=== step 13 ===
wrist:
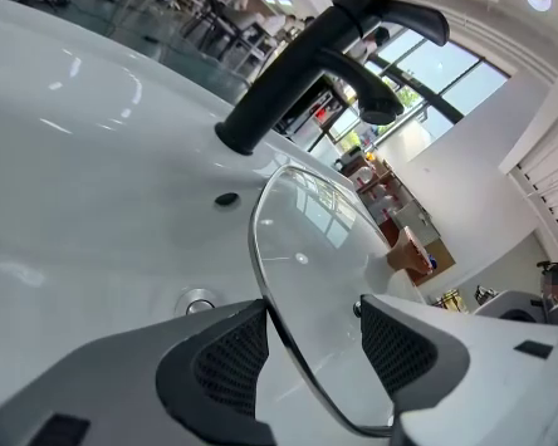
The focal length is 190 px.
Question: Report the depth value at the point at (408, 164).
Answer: Approximately 2.85 m.

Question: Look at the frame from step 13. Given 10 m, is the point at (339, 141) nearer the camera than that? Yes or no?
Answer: Yes

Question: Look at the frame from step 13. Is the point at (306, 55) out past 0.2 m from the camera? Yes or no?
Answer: No

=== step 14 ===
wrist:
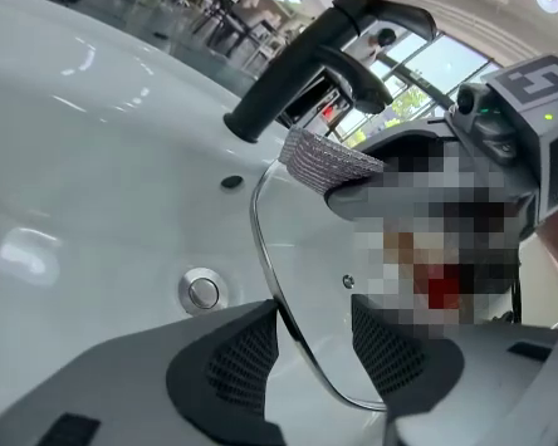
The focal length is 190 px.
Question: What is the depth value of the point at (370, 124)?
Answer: The depth is 3.72 m.

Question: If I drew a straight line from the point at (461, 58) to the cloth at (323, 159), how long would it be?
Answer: I get 5.73 m.

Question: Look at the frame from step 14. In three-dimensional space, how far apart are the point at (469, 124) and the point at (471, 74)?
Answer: Straight line: 5.28 m.

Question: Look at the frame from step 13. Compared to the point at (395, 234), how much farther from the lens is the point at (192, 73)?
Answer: 0.37 m behind.

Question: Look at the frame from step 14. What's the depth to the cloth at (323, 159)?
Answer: It's 0.11 m away.

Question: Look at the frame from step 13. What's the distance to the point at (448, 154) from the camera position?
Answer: I'd say 2.35 m.

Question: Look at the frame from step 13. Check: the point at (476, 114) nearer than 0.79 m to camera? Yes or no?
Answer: No

